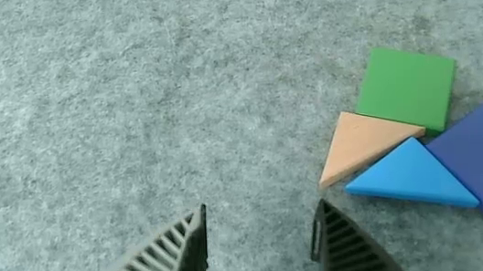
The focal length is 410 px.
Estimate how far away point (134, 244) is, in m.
0.174
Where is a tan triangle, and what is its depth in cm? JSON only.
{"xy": [360, 146], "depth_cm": 16.1}
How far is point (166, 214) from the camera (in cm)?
17.6
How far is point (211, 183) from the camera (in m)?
0.177
